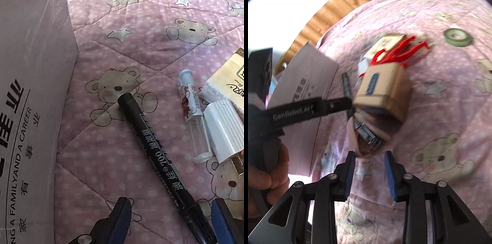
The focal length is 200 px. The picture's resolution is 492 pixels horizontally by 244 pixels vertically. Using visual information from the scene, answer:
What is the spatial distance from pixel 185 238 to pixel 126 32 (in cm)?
21.7

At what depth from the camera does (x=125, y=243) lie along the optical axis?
11.8cm

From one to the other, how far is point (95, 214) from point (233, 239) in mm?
97

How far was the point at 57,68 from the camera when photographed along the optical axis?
15.1 cm

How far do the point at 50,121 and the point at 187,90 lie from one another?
0.367ft

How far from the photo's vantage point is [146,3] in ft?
0.806

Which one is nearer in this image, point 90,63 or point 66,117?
point 66,117

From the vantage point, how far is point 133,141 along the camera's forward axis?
6.04 inches

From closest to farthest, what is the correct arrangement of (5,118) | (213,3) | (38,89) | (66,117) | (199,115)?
(5,118), (38,89), (199,115), (66,117), (213,3)

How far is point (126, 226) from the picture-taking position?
0.101 m

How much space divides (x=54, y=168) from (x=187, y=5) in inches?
10.69

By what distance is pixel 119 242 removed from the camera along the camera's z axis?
0.086 meters

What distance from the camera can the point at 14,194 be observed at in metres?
0.086

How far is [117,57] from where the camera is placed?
7.70 inches

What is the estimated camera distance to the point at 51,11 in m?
0.126

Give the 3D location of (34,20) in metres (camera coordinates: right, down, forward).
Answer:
(-0.061, -0.067, 0.107)

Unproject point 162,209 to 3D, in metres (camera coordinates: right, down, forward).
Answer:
(0.028, 0.062, 0.128)

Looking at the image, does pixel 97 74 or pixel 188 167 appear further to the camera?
pixel 97 74

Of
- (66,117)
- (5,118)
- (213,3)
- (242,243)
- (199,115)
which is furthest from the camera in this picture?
(213,3)

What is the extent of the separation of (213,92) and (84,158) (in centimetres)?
11.7

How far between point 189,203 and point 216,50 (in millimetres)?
170

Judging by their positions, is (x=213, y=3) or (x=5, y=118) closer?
(x=5, y=118)

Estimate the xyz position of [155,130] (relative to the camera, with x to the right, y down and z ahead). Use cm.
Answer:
(2.7, 0.7, 15.6)
